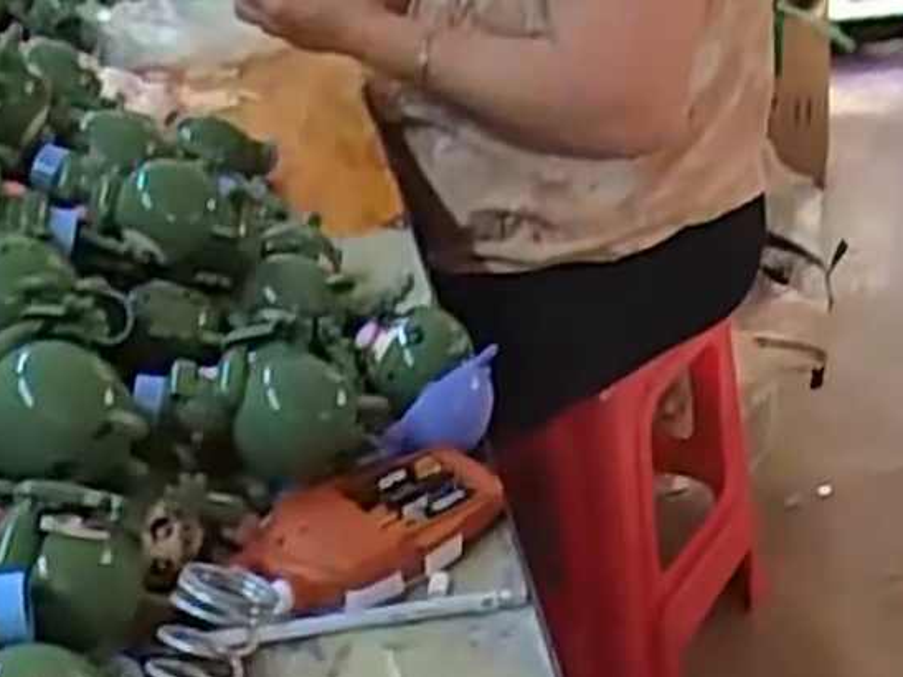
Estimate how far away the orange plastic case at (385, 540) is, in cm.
57.7
